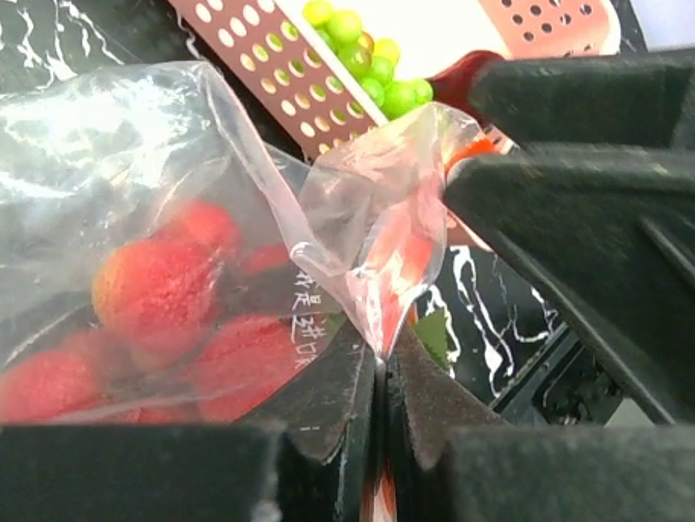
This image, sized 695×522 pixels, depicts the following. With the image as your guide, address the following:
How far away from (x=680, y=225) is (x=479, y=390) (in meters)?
0.318

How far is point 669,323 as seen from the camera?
11.2 centimetres

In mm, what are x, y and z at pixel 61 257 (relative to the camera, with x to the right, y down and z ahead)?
(-108, -1, 232)

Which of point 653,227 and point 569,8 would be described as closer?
point 653,227

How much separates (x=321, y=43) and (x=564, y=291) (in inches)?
6.81

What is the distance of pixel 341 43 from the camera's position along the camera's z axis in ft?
1.005

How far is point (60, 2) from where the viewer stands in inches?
10.63

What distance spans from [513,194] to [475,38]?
345mm

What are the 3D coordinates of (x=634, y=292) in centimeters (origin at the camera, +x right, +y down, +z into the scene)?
(5.5, 0.6, 11.0)

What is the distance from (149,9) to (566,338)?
36.2 cm

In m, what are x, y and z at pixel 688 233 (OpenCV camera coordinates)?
(0.060, -0.005, 0.100)

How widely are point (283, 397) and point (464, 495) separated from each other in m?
0.061

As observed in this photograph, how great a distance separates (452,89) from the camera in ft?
1.190

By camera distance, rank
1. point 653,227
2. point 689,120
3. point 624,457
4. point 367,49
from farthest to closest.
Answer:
point 367,49 > point 689,120 > point 653,227 > point 624,457

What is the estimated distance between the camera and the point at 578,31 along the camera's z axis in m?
0.392

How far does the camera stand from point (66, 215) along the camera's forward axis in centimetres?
23.1

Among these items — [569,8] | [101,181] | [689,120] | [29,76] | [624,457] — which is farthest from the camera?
[569,8]

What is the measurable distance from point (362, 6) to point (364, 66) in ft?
0.241

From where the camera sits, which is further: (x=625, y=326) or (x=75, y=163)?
(x=75, y=163)

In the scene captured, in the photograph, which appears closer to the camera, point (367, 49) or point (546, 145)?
point (546, 145)

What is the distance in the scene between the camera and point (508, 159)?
0.107 metres

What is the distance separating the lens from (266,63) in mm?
280

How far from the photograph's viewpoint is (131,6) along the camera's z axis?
28.7 centimetres
